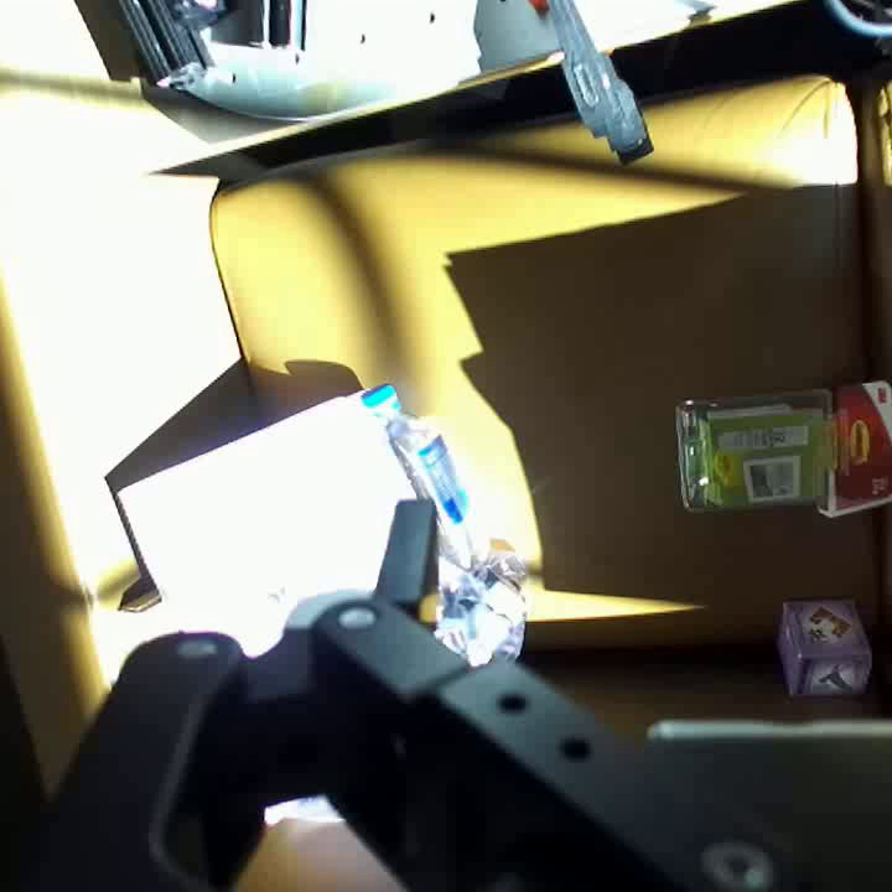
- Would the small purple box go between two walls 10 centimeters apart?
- Yes
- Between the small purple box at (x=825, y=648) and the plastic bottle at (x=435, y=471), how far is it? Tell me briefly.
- Best guess: 37.6 centimeters.
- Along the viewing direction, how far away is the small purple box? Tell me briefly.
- 79.6 centimeters, roughly.
